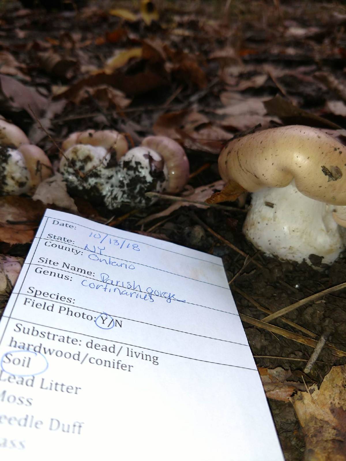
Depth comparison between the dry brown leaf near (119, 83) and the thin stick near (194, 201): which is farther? The dry brown leaf
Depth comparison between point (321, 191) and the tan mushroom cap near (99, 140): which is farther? The tan mushroom cap near (99, 140)
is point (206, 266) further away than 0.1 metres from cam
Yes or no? Yes
